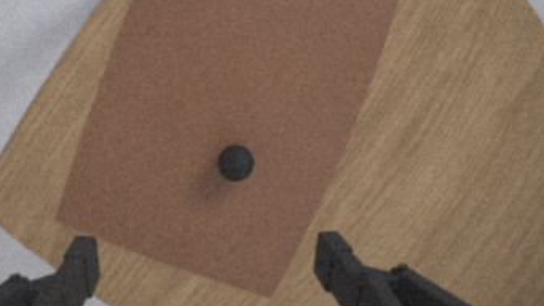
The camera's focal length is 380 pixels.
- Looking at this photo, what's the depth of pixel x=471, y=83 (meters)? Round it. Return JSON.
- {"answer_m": 0.48}
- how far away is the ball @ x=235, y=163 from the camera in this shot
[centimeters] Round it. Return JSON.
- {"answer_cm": 39}
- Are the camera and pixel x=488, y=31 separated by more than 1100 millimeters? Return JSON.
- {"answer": false}
